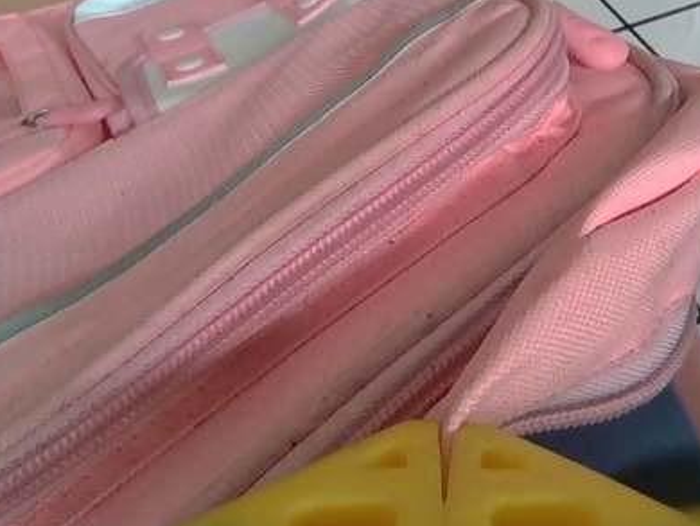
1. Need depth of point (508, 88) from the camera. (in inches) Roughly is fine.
7 inches
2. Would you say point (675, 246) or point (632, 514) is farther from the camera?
point (675, 246)
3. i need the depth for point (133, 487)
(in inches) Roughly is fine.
6 inches
